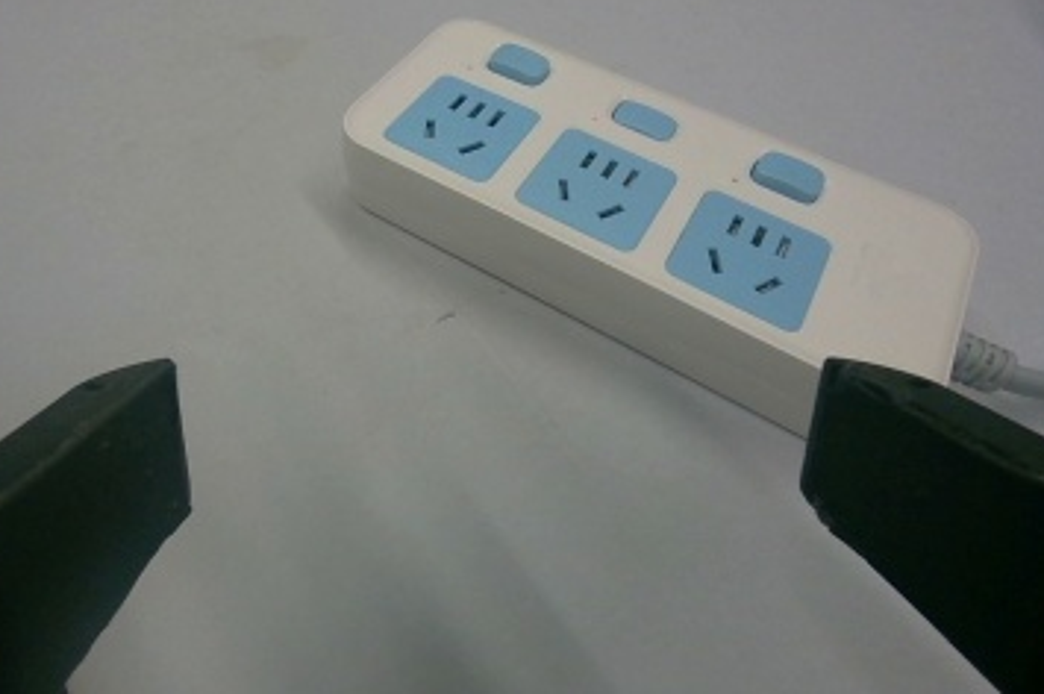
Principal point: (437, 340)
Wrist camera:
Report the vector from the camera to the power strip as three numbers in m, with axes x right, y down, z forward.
[0.056, -0.034, 0.165]
